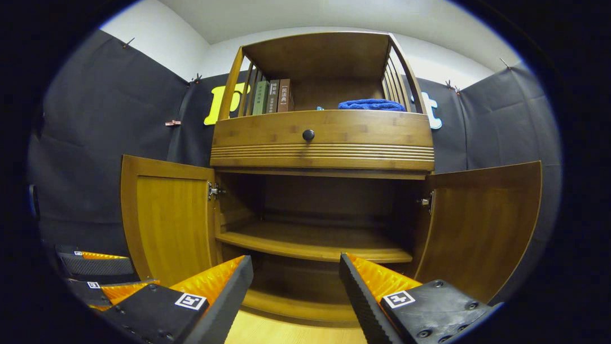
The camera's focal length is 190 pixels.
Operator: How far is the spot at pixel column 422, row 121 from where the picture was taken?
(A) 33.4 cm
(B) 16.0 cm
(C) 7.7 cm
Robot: A
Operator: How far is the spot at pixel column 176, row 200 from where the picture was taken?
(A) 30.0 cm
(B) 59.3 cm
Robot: A
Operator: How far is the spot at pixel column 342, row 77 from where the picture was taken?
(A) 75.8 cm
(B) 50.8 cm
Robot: A
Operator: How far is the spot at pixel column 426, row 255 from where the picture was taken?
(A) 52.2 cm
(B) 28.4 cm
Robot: B
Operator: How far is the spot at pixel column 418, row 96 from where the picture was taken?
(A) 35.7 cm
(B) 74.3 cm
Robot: A
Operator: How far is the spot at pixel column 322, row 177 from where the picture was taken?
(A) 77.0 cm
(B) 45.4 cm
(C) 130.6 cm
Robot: A
